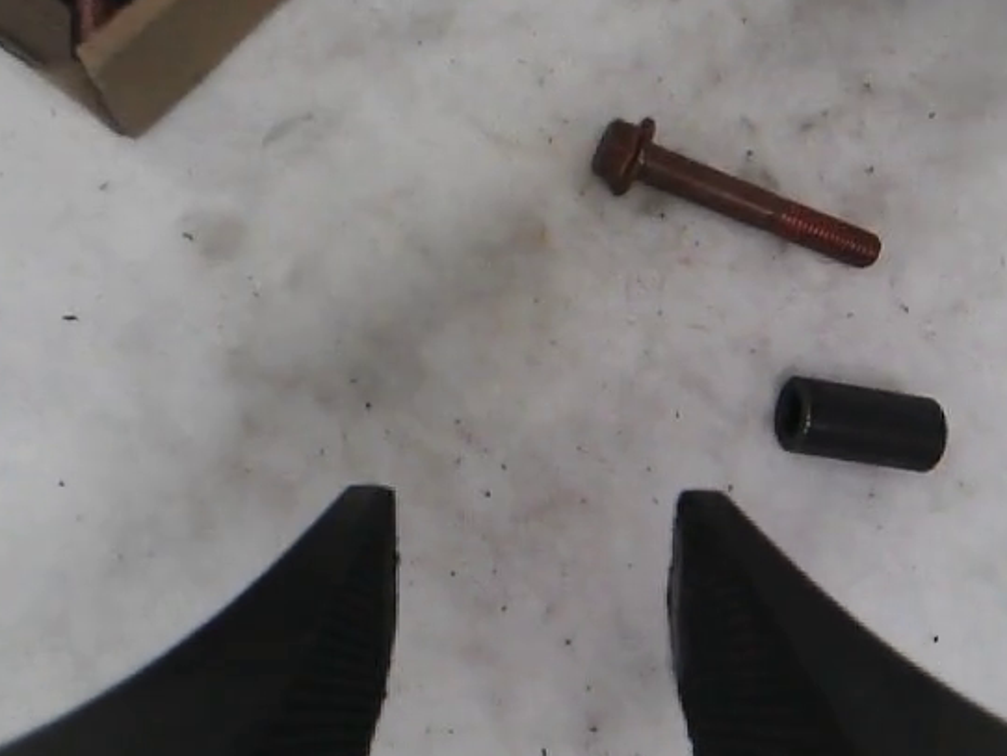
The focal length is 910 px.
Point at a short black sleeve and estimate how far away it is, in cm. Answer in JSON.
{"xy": [861, 422], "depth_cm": 20.6}
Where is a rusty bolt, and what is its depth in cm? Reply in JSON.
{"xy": [731, 194], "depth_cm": 22.1}
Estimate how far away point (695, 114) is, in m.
0.235
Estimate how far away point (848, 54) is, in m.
0.245
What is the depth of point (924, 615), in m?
0.213
